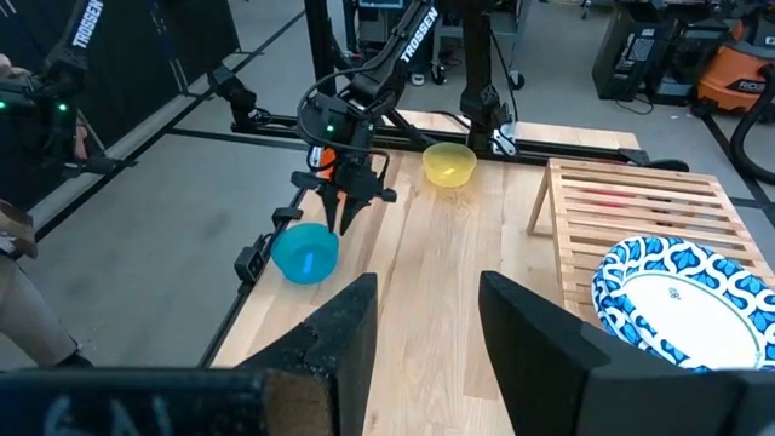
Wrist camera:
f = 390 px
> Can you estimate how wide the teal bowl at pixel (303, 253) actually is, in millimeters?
I'd estimate 113 millimeters.
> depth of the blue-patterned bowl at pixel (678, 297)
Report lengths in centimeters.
Roughly 42.9 centimeters from the viewpoint.
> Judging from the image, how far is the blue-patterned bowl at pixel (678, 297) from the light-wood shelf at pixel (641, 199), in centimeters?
Estimated: 18.8 centimeters.
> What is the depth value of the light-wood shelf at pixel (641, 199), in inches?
22.4 inches, roughly.
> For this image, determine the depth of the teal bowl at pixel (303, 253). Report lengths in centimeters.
It's about 70.3 centimeters away.
